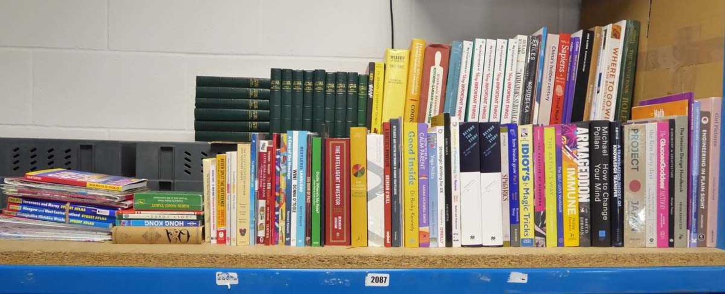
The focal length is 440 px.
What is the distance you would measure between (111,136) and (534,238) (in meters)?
1.12

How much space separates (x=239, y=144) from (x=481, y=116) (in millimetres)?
524

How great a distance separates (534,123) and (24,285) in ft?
3.42

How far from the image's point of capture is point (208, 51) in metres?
1.24

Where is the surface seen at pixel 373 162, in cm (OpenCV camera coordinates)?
(2, 3, 86)

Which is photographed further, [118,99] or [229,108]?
[118,99]

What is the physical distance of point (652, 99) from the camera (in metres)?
0.92

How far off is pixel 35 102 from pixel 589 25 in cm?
155

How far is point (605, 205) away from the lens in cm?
86

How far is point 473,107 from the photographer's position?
38.9 inches

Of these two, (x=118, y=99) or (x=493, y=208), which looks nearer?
(x=493, y=208)

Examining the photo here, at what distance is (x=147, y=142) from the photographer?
1.01 metres

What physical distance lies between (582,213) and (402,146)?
0.38 m

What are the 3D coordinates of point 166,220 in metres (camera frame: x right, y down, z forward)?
(-0.38, 0.14, 0.86)

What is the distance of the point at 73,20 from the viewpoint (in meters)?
1.23

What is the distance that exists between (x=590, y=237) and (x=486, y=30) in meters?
0.67

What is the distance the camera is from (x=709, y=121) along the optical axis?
85 cm

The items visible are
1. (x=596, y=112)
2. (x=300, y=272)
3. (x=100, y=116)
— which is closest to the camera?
(x=300, y=272)

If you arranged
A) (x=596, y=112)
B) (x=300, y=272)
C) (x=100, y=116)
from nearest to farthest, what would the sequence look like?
1. (x=300, y=272)
2. (x=596, y=112)
3. (x=100, y=116)

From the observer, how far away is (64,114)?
1231 millimetres

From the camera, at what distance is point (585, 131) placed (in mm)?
870

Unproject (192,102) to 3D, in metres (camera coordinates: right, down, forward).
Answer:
(-0.48, -0.13, 1.25)
